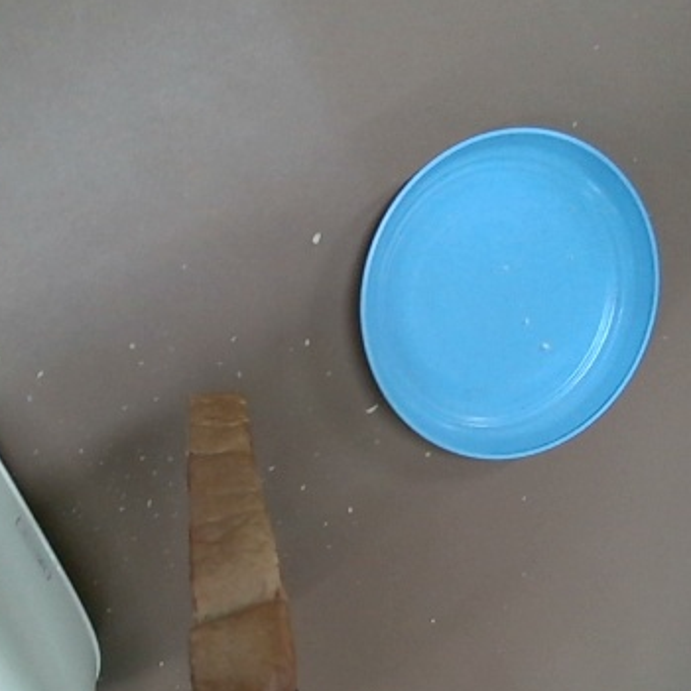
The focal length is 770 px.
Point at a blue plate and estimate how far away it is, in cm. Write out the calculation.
Location: (510, 270)
Edge pixels: (509, 130), (509, 457)
Apparent size = 457 - 130 = 327 px
Actual size: about 19.8 cm
Distance from the camera = focal length * actual size / apparent size = 770 * 19.8 / 327 = 46.6 cm
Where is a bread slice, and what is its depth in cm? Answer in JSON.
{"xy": [243, 674], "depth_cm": 13.2}
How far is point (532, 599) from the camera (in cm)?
55.1
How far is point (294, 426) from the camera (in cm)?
47.6
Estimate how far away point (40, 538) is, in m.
0.436
